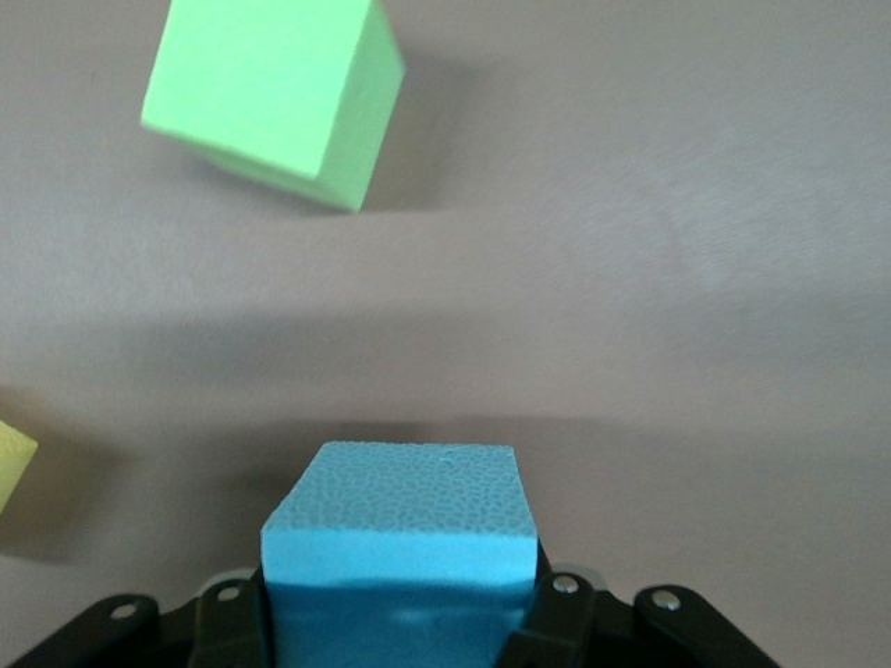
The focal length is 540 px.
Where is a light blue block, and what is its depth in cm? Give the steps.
Position in the image: (400, 549)
Edges: (262, 555), (536, 555)
Size in pixels = 536 - 262 = 274 px
True size ≈ 5.8 cm
Distance = focal length · true size / size in pixels = 540 · 5.8 / 274 = 11.4 cm
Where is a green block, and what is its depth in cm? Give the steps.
Position in the image: (280, 89)
Edges: (161, 43), (389, 113)
Size in pixels = √((389 - 161)² + (113 - 43)²) = 239 px
True size ≈ 8.0 cm
Distance = focal length · true size / size in pixels = 540 · 8.0 / 239 = 18.1 cm
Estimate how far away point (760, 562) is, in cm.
22.4
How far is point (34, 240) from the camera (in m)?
0.238
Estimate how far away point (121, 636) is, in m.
0.098
